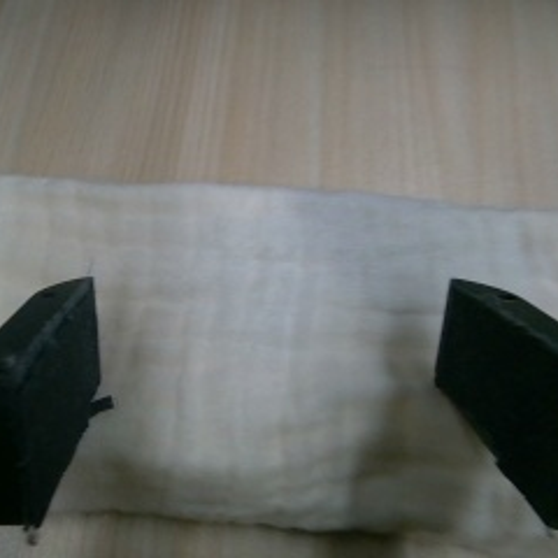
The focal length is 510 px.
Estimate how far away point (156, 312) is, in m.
0.12
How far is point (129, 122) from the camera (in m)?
0.14
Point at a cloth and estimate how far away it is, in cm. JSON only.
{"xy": [282, 424], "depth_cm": 11.3}
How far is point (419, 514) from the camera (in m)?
0.11
